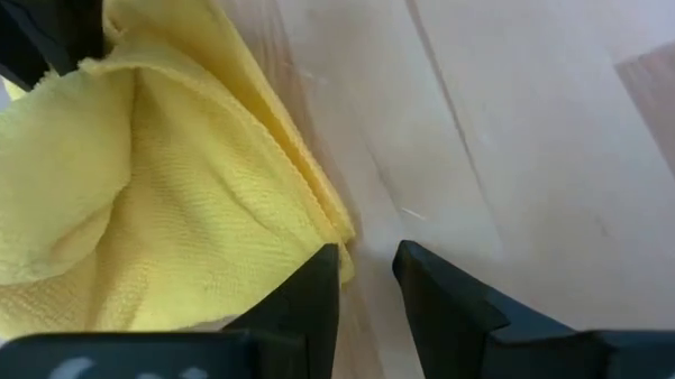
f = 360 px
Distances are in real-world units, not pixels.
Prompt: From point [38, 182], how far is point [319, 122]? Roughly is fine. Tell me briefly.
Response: Estimated: 8 centimeters.

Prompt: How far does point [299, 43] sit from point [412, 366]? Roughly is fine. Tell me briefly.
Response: Somewhere around 11 centimeters.

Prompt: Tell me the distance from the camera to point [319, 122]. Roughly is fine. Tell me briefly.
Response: Estimated at 12 centimeters.

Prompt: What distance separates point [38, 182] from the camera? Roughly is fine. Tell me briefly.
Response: Close to 10 centimeters.

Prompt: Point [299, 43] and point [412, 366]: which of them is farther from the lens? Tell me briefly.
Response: It would be point [299, 43].

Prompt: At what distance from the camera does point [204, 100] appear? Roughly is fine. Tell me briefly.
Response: Point [204, 100] sits about 12 centimeters away.

